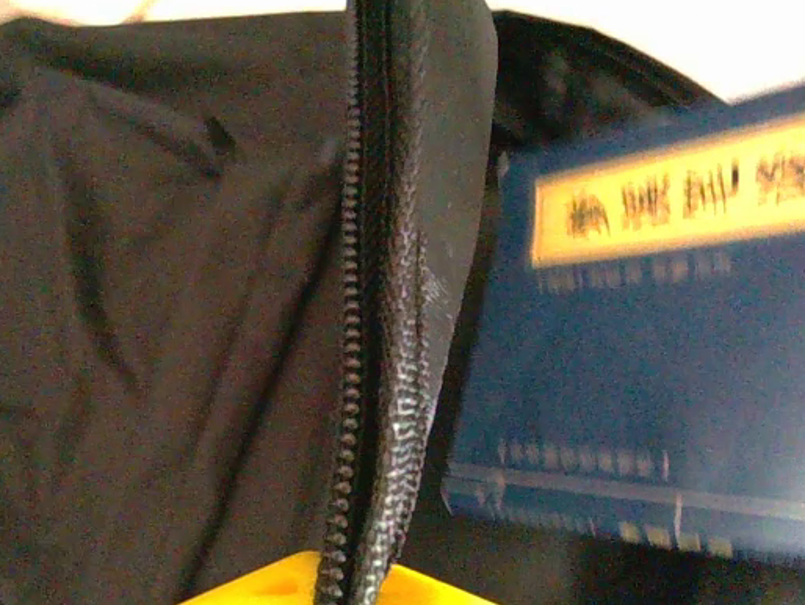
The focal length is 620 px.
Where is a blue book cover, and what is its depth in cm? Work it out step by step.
Pixel: (644, 395)
Opposite edges: (633, 130), (633, 539)
Span in pixels = 539 − 130 = 409 px
Real span ≈ 12.8 cm
Depth = focal length × real span ÷ span in pixels = 620 × 12.8 ÷ 409 = 19.4 cm
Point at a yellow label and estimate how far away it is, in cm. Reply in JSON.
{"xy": [746, 184], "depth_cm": 17.0}
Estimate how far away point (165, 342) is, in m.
0.25
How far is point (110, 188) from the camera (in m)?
0.27
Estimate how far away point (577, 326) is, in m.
0.20
